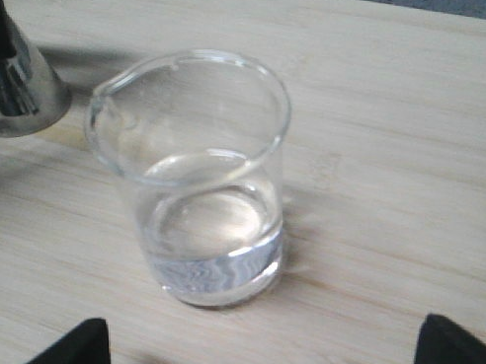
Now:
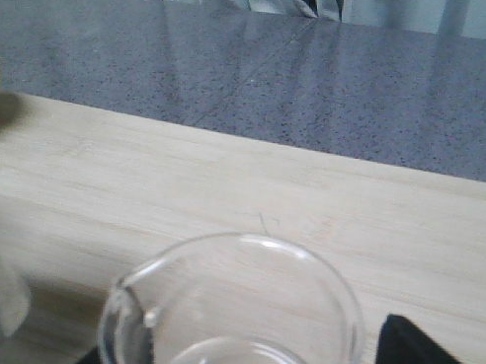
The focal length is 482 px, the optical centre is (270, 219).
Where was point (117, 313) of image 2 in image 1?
[97, 113]
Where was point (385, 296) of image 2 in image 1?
[349, 122]
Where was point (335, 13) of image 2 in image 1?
out of view
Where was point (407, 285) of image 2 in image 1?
[370, 112]
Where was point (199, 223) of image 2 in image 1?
hidden
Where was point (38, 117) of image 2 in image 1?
out of view
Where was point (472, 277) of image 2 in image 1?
[431, 104]
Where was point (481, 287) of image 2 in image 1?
[437, 112]
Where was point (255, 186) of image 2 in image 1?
[237, 28]
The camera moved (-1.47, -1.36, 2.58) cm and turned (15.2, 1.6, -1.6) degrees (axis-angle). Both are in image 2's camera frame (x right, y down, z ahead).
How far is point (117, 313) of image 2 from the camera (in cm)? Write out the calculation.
Match in image 1: (97, 113)
Lens distortion: small
With the camera's turn undone = (97, 113) rotated by (-15.2, -1.6, 1.6) degrees = (87, 237)
Parallax in y = 237 - 313 = -76 px
Pixels from centre = 237 - 219 = 18 px
Depth = (focal length * move down - pixels from centre * move ahead) / parallax = (482 * (-1.36) - 18 * 2.58) / (-76) = (-655.52 - 46.44) / (-76) = -701.96 / (-76) = 9.2 cm
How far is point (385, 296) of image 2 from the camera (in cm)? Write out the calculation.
Match in image 1: (349, 122)
Lens distortion: small
With the camera's turn undone = (349, 122) rotated by (-15.2, -1.6, 1.6) degrees = (335, 253)
Parallax in x = 335 - 385 = -50 px
Pixels from centre = 335 - 270 = 65 px
Depth = (focal length * move right - pixels from centre * move ahead) / parallax = (482 * (-1.47) - 65 * 2.58) / (-50) = (-708.54 - 167.7) / (-50) = -876.24 / (-50) = 17.5 cm
